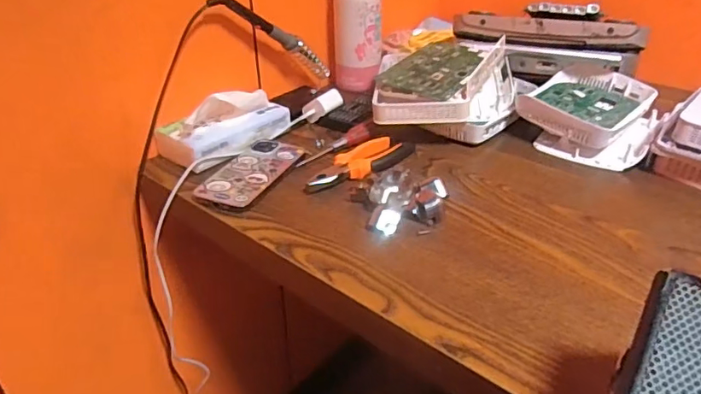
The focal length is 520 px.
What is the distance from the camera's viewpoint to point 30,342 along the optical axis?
60.0cm

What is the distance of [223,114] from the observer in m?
0.62

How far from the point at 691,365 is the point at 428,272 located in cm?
22.5

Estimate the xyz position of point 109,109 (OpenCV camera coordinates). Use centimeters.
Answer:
(-26.9, -9.7, 57.7)

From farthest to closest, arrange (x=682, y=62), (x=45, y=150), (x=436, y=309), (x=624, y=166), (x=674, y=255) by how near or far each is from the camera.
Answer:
(x=682, y=62), (x=624, y=166), (x=45, y=150), (x=674, y=255), (x=436, y=309)

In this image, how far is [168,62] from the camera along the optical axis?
1.954 ft

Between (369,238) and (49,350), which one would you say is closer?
(369,238)

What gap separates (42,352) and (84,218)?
167mm

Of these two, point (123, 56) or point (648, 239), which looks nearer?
point (648, 239)

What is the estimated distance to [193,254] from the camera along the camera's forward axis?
2.415ft

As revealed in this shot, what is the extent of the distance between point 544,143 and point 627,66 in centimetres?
23.9

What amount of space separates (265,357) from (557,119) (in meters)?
0.64

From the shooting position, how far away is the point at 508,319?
41.8 centimetres

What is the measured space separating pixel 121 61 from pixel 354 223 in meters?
0.31

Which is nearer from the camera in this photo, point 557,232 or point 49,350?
point 557,232

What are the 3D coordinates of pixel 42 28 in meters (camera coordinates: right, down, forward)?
(-0.299, -0.163, 0.499)

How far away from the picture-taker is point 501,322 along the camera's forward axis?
41.6 centimetres

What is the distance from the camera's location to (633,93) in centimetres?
70.2

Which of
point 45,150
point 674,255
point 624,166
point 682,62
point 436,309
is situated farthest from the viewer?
point 682,62

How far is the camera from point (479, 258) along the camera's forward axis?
48.0 cm

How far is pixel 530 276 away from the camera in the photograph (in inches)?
18.06

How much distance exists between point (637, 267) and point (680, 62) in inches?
19.40

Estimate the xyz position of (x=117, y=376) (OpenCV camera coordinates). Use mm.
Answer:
(-321, 247, 717)
